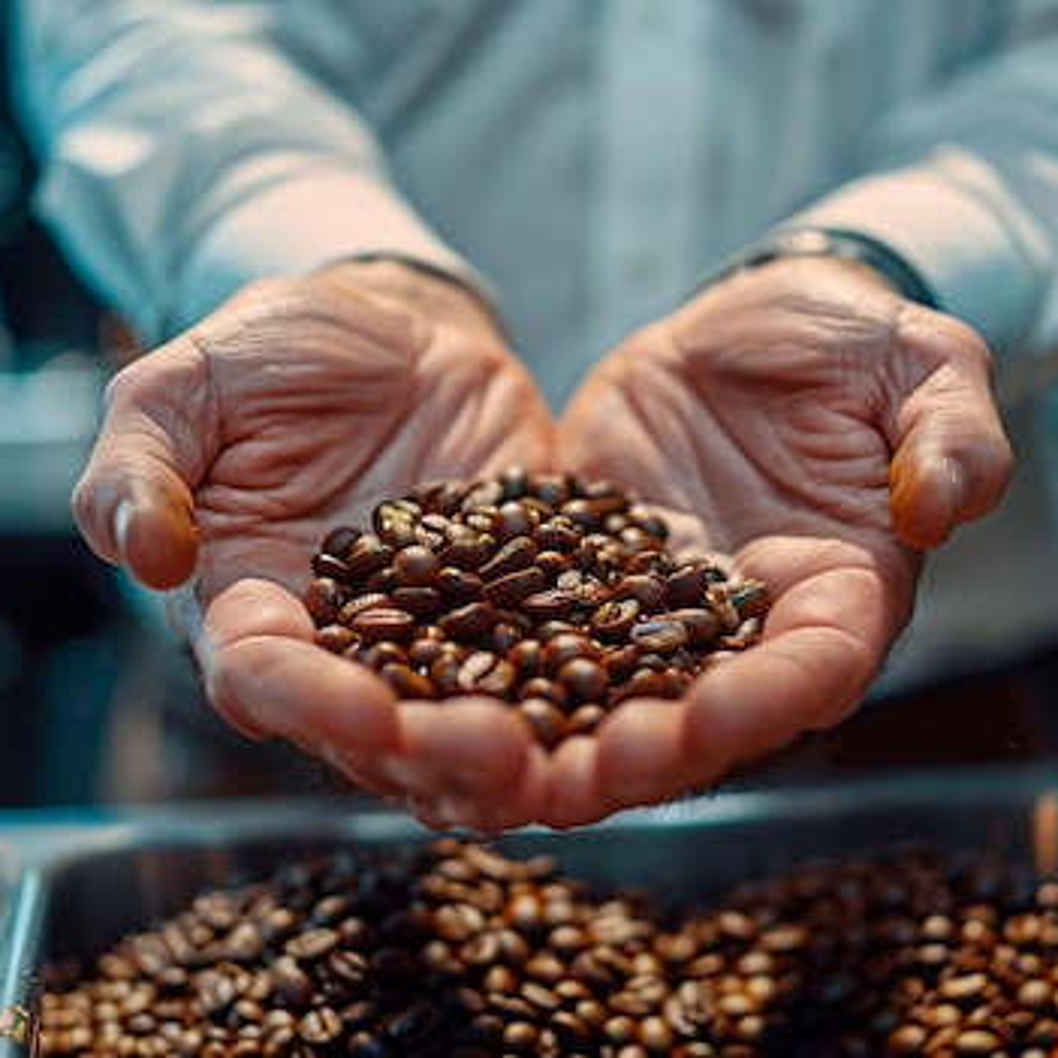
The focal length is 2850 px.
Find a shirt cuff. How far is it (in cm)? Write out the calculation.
Pixel: (311, 239)
Edge pixels: (191, 254), (432, 230)
Size in the image = sqrt((432 - 191)**2 + (254 - 230)**2) = 242 px
Real size ~ 6.6 cm
Distance from the camera = focal length * real size / size in the image = 2850 * 6.6 / 242 = 77.7 cm
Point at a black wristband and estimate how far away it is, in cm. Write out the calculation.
Pixel: (845, 251)
Edge pixels: (739, 254), (926, 284)
Size in the image = sqrt((926 - 739)**2 + (284 - 254)**2) = 189 px
Real size ~ 4.9 cm
Distance from the camera = focal length * real size / size in the image = 2850 * 4.9 / 189 = 73.9 cm
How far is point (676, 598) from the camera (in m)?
0.643
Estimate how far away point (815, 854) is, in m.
0.746
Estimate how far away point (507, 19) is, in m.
0.902
